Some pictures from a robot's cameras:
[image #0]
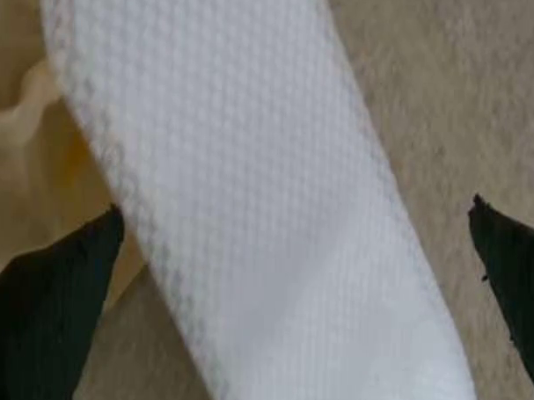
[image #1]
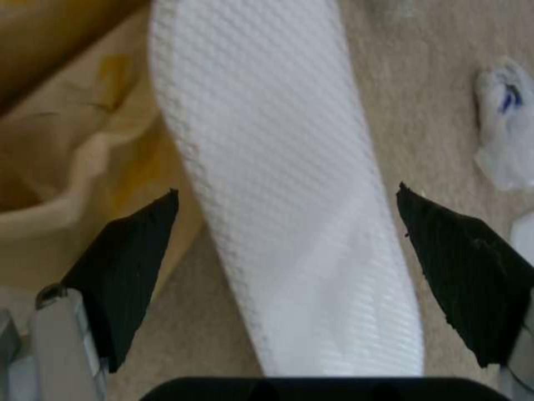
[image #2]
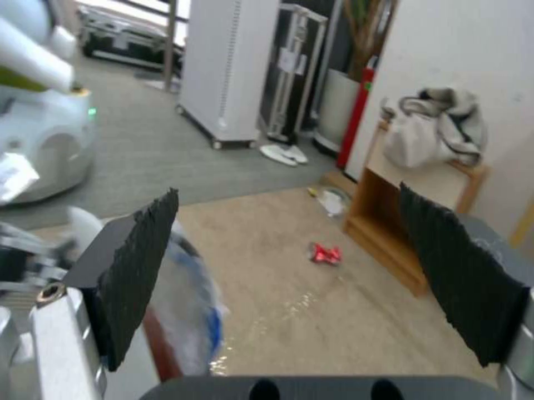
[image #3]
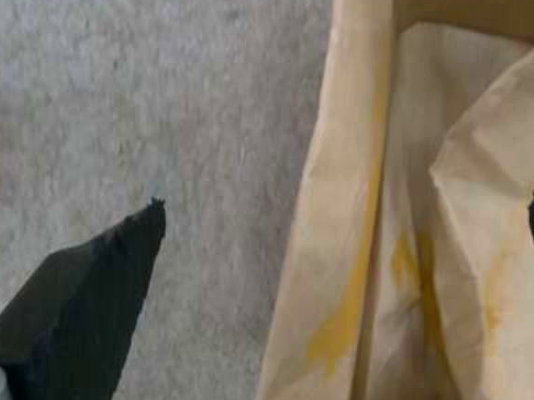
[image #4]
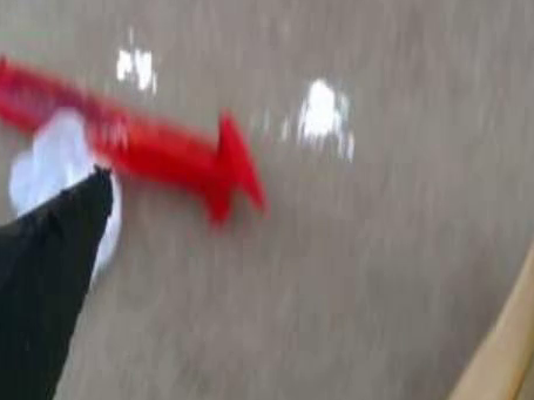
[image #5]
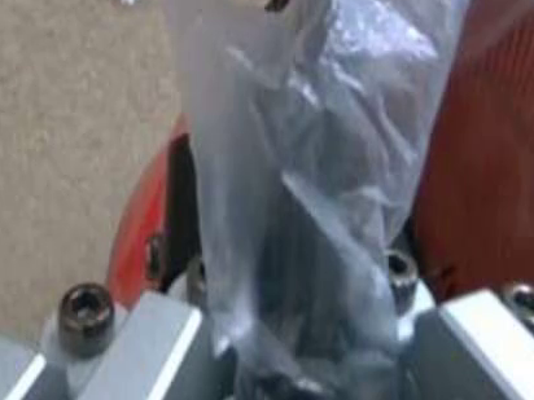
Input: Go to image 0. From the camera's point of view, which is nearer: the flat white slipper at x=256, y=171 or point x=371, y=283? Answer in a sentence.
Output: The flat white slipper at x=256, y=171 is in front.
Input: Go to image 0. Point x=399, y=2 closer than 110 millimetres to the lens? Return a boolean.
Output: False
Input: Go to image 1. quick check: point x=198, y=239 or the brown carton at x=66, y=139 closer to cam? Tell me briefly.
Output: The brown carton at x=66, y=139.
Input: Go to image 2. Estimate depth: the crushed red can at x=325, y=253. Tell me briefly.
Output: 1100 millimetres, roughly.
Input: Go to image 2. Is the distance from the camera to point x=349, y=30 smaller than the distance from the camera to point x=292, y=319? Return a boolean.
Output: False
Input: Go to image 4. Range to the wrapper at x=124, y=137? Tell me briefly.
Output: Maybe 389 millimetres.
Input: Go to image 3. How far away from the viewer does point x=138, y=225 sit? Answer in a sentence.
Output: I'd say 111 millimetres.
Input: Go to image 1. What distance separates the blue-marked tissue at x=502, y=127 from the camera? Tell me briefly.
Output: Somewhere near 323 millimetres.
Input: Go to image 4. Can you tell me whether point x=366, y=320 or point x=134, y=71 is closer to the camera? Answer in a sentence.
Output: The nearer one is point x=366, y=320.
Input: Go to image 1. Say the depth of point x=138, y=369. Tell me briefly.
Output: 131 millimetres.
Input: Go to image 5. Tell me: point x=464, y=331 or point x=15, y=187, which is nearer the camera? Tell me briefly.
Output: Looks like point x=464, y=331.
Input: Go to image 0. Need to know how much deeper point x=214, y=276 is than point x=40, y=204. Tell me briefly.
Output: By about 22 millimetres.
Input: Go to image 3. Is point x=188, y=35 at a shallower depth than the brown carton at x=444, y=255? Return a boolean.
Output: False
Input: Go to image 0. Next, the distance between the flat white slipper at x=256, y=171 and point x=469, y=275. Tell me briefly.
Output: 168 millimetres or so.
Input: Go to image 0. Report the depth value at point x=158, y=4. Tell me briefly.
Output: Close to 119 millimetres.
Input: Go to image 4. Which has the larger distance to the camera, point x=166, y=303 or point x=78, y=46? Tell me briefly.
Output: Point x=78, y=46, by depth.
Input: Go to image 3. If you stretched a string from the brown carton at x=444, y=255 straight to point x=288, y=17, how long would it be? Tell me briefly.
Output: About 103 millimetres.
